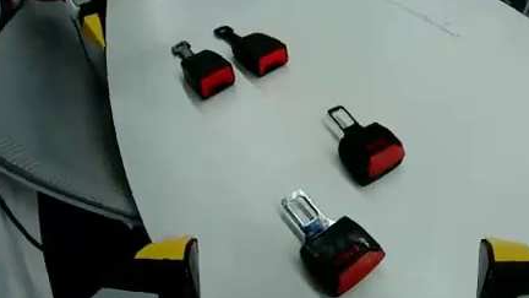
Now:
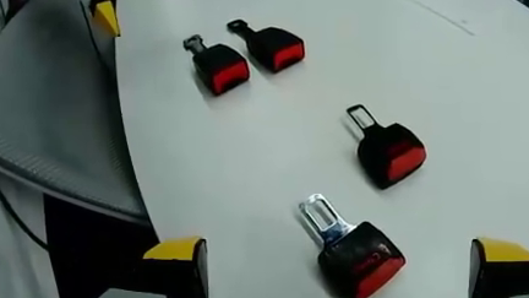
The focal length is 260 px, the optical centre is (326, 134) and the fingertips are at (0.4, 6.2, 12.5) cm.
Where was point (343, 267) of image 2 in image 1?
[324, 260]
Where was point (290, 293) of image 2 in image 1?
[275, 289]
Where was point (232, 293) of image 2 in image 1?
[220, 291]
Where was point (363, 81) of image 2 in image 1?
[344, 83]
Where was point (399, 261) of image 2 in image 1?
[379, 254]
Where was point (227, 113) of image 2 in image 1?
[213, 116]
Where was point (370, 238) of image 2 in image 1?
[350, 232]
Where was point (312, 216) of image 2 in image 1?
[294, 212]
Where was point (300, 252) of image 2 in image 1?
[283, 247]
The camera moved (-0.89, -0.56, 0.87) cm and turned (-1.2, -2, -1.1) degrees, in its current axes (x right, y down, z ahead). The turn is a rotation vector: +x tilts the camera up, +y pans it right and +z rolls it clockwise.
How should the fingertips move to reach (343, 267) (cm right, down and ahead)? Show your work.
In image 1: (324, 260)
Lens distortion: too large to triangulate
Depth ≈ 16.2 cm
Right of the camera ≈ 1.2 cm
Down from the camera ≈ 9.1 cm
Offset = (right, down, depth) - fingertips = (1.2, 9.1, 16.2) - (0.4, 6.2, 12.5) = (0.8, 2.9, 3.7) cm
Would the fingertips close on that exact spot? no
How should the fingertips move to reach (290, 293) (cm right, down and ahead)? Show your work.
In image 1: (275, 289)
Lens distortion: too large to triangulate
Depth ≈ 16.5 cm
Right of the camera ≈ -2.6 cm
Down from the camera ≈ 11.7 cm
Offset = (right, down, depth) - fingertips = (-2.6, 11.7, 16.5) - (0.4, 6.2, 12.5) = (-3.0, 5.5, 4.0) cm
Would the fingertips close on that exact spot? no
